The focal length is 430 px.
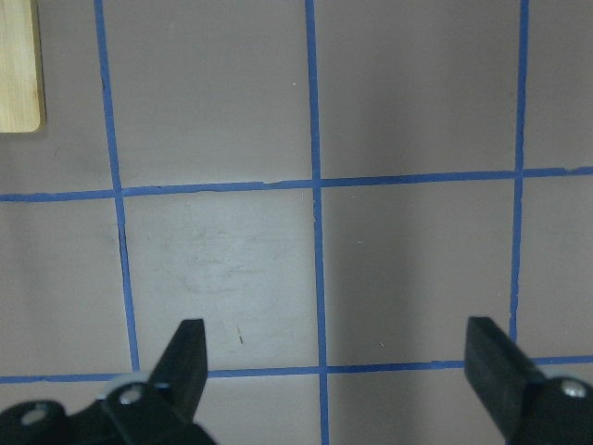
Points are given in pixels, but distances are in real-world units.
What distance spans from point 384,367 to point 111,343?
34.0cm

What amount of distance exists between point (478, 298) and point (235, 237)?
0.304 meters

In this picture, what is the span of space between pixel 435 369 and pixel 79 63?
1.837 feet

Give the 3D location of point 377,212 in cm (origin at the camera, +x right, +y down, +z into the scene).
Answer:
(9.2, -1.1, 51.3)

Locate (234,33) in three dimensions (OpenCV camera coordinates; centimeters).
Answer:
(-7.5, -21.6, 49.1)

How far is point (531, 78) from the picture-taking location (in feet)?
1.656

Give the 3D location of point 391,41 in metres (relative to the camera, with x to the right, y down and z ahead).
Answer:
(0.105, -0.208, 0.493)

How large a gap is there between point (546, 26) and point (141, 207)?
522 millimetres

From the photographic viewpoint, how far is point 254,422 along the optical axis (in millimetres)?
538

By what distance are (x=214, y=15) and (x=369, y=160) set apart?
0.244 m

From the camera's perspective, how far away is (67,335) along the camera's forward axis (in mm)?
529

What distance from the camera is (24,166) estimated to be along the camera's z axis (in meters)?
0.508

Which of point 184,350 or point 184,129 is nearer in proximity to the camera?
point 184,350

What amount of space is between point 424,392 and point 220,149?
0.389m

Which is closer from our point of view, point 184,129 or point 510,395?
point 510,395

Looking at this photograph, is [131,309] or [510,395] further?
[131,309]

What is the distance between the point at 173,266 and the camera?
0.520m

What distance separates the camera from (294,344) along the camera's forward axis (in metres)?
0.528

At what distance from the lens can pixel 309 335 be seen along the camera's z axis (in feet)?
1.730

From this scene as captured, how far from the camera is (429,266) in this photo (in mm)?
519

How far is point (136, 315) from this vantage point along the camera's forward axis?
52.6cm
